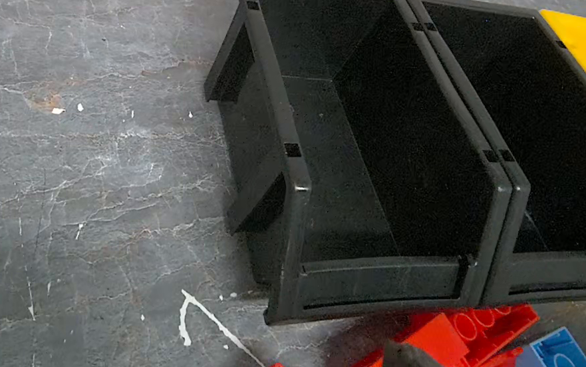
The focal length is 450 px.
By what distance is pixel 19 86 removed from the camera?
0.243 m

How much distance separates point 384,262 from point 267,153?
2.99 inches

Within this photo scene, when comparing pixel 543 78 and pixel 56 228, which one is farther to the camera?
pixel 543 78

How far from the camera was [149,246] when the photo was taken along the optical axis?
0.238 m

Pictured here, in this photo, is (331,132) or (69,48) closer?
(69,48)

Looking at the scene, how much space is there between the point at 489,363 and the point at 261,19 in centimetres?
21.7

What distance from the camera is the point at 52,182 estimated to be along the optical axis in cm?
22.7

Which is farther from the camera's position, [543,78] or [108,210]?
[543,78]

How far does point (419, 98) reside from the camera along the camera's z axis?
0.291 metres

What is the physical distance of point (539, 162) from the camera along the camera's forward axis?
371 mm

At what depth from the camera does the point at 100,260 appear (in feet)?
0.727

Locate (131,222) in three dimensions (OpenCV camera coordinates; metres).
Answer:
(-0.090, 0.020, 0.239)

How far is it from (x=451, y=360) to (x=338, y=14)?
19.6 centimetres

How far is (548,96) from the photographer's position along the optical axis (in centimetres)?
36.2

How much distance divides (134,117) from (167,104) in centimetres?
2.6

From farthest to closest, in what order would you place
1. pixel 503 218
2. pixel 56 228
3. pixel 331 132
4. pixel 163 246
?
pixel 331 132, pixel 503 218, pixel 163 246, pixel 56 228

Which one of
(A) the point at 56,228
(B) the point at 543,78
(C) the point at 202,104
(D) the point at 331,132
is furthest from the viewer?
(B) the point at 543,78

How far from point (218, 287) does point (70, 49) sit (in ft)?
0.579

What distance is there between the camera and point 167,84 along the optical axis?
0.296m

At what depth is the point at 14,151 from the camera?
224 millimetres

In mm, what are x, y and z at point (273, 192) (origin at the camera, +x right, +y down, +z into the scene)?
(-12, 3, 224)

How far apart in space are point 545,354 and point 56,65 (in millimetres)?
332

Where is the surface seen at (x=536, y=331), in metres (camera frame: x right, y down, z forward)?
(0.140, 0.081, 0.337)
